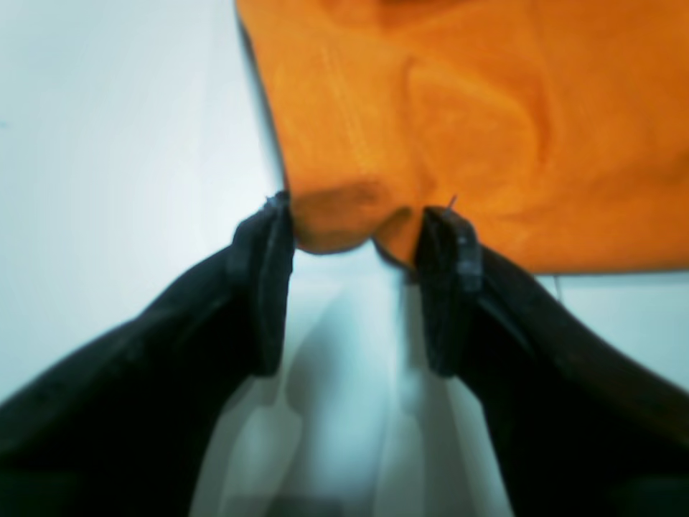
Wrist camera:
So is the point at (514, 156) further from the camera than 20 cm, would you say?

no

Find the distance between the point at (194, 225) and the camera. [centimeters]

roughly 11.5 cm

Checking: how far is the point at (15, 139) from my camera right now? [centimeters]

roughly 11.1 cm

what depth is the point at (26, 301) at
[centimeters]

roughly 10.9 cm

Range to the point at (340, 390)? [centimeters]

roughly 11.7 cm

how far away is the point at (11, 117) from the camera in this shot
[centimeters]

roughly 11.2 cm

